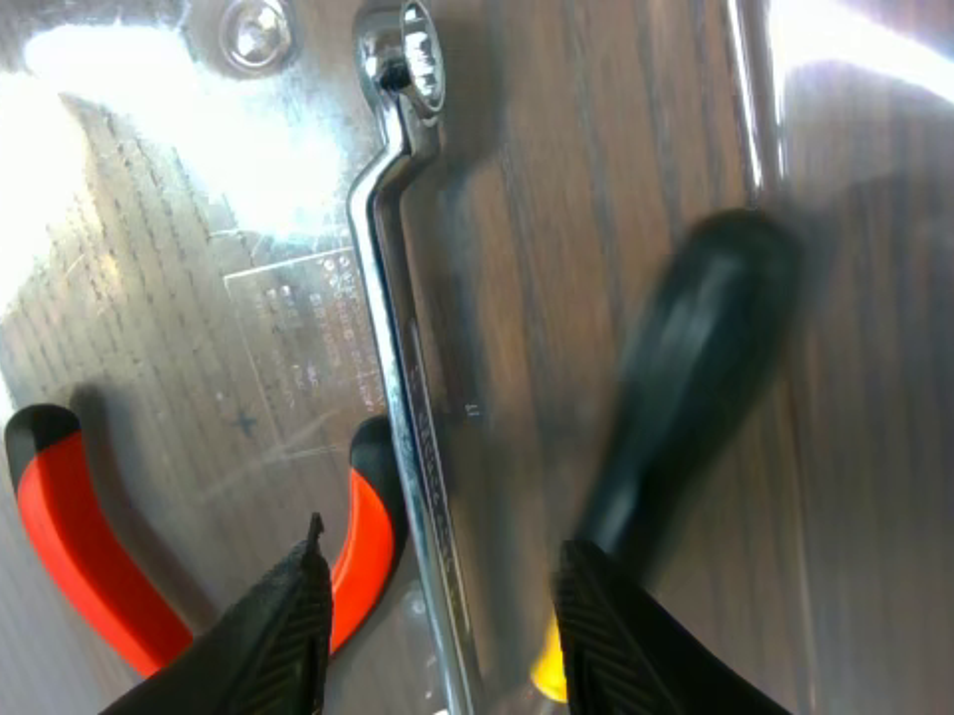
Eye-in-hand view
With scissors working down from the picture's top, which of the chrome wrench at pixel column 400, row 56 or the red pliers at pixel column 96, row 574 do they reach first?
the chrome wrench
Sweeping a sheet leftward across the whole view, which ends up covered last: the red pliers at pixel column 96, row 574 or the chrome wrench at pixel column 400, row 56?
the red pliers
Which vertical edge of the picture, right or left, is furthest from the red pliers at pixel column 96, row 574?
right
